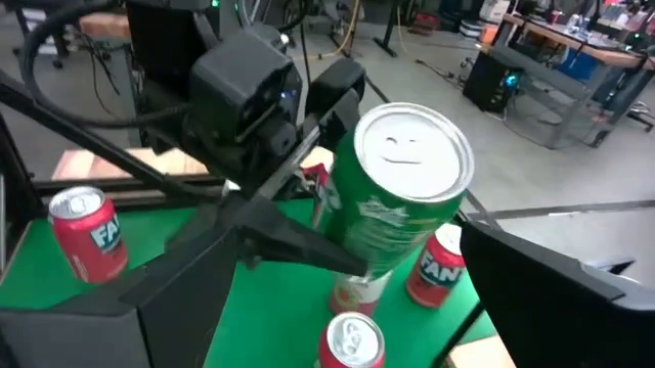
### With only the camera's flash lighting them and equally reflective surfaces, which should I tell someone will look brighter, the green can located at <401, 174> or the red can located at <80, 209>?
the green can

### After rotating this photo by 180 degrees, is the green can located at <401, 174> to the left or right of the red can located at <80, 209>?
left

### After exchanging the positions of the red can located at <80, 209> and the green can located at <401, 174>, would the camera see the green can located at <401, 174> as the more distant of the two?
yes

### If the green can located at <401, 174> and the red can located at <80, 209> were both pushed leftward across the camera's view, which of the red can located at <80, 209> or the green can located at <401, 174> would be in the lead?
the red can

